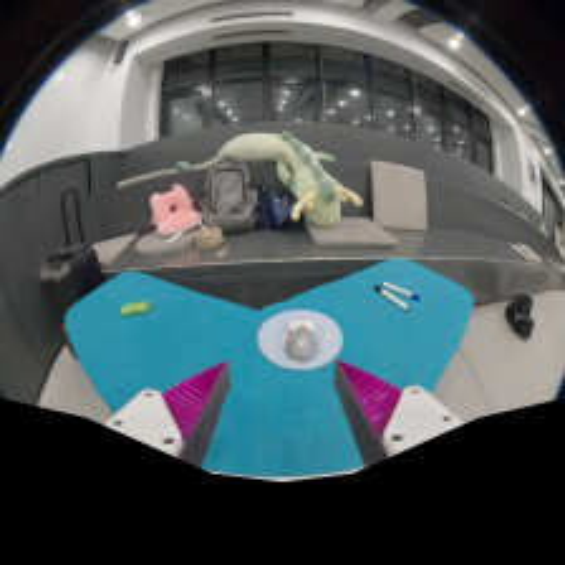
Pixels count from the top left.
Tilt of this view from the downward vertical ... 60 degrees
